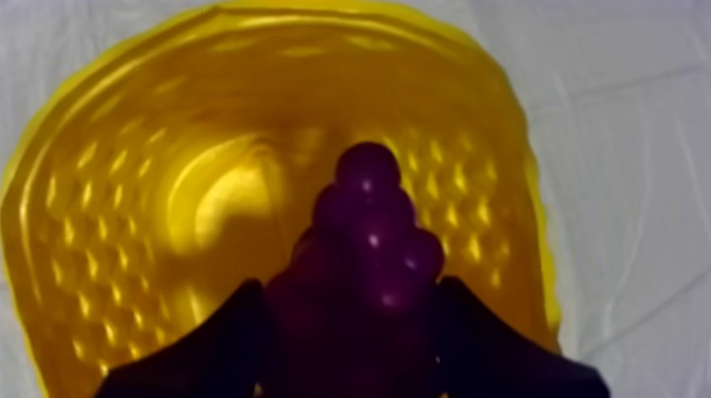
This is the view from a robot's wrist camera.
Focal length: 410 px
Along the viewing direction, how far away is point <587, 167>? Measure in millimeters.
237 millimeters

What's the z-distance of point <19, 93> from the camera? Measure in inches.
7.5 inches

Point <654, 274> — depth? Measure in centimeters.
24.5 centimeters

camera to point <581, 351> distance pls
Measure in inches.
9.3 inches

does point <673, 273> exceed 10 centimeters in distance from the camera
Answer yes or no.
Yes

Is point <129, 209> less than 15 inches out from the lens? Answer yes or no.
Yes

